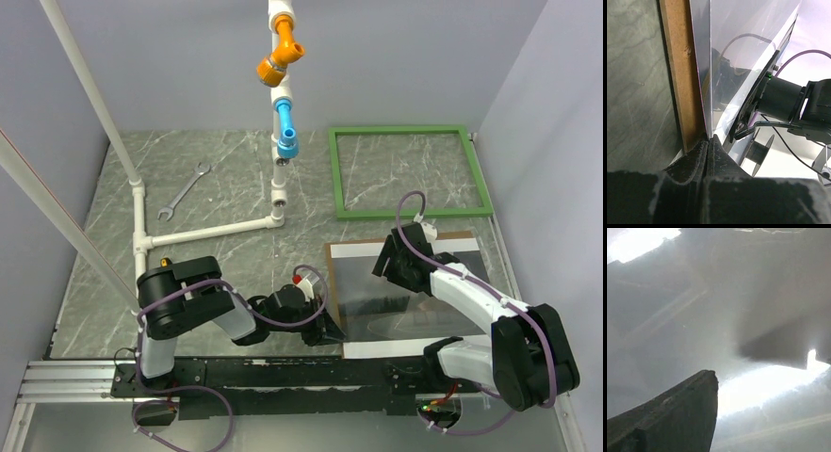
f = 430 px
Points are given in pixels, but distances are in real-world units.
How much distance lies between the point at <623, 332> and the point at <786, 433>, point to point? No need to be exact. Reply in plain English.
=> About 8 cm apart.
Range to the point at <623, 332>? No need to be exact. Reply in plain English.
=> The point at <623, 332> sits about 19 cm away.
At what distance from the camera does the point at <688, 402> appear? No need to be exact. Reply in plain English.
=> Close to 12 cm.
Is the gap between the camera and the point at <818, 445> smaller than 38 cm? Reply YES or NO.
=> YES
How far does the point at <771, 248> lie from the point of view of this shot? No need to be exact. Reply in plain English.
=> Approximately 15 cm.
Checking: how far is the point at <786, 433> from my camera right now? No need to be exact. Reply in plain English.
=> 17 cm from the camera.
What's the distance from my viewpoint to the point at <788, 386>? No need to be exact. Reply in plain English.
=> I'd say 16 cm.
